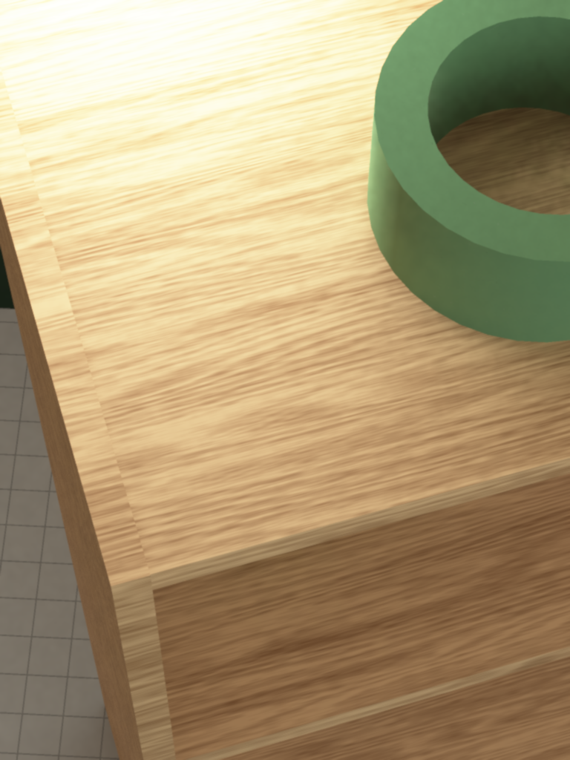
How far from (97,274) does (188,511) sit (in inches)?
3.55

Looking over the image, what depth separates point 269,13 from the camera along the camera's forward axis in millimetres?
669

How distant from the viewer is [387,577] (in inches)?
30.10

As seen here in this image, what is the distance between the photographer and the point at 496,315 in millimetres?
596

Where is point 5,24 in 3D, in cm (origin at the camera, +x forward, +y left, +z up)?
(66.6, 9.8, 12.4)

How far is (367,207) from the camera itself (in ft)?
2.067

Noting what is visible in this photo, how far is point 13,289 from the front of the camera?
2.556 feet

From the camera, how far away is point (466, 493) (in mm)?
586

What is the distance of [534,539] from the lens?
2.536ft

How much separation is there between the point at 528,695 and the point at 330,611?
0.696ft

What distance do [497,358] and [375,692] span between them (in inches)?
7.54

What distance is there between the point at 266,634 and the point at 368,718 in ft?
0.630

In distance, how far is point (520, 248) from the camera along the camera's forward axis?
0.566 meters

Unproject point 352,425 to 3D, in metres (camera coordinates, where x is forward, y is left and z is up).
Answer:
(0.591, -0.021, -0.014)

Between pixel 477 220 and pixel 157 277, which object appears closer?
pixel 477 220

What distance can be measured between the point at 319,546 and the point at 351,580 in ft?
0.063

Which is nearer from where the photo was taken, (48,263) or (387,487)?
(387,487)

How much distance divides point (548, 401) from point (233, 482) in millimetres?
102

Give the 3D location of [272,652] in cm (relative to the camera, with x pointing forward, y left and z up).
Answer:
(74.9, 0.5, -10.7)

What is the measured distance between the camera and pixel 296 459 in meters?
0.585
